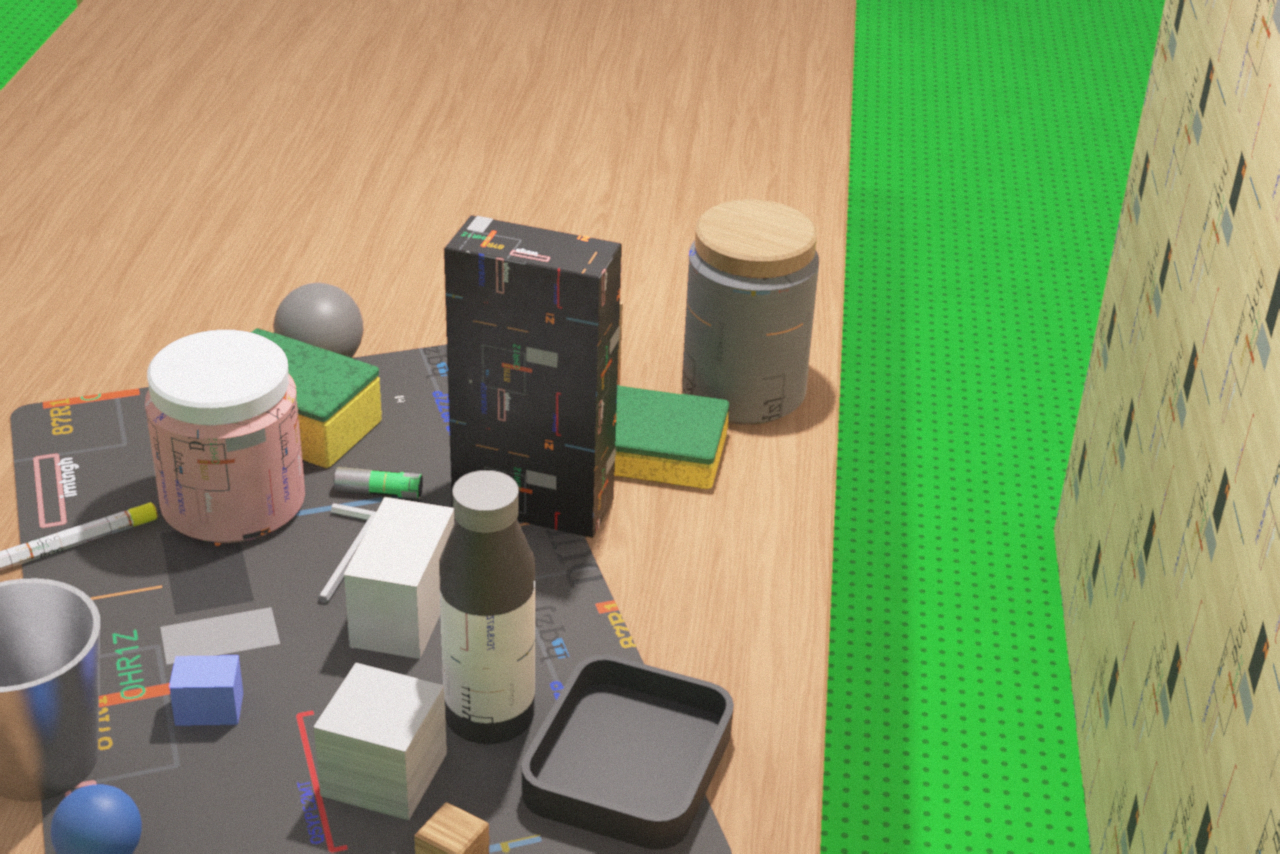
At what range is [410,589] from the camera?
940 millimetres

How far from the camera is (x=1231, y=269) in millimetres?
1419

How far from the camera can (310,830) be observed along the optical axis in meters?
0.869

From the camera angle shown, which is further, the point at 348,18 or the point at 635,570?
the point at 348,18

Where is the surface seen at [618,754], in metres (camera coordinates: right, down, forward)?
(-0.011, 0.162, 0.912)

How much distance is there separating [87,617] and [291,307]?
0.324 meters

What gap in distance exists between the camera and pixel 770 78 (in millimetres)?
1567

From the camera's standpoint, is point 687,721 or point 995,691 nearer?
point 687,721

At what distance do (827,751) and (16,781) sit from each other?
3.660 feet

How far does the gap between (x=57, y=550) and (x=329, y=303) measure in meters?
0.231

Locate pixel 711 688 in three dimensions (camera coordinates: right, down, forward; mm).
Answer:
(36, 132, 929)

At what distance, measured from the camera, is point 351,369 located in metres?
1.113

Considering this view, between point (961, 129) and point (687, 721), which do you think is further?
point (961, 129)

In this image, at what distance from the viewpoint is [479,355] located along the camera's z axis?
1.004m

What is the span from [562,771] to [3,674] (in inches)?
10.86

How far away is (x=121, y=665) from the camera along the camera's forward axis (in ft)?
3.134

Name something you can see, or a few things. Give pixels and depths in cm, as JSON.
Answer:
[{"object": "battery", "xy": [378, 482], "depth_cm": 107.0}, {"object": "box", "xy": [535, 366], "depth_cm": 99.6}]

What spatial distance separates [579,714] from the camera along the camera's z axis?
36.74 inches
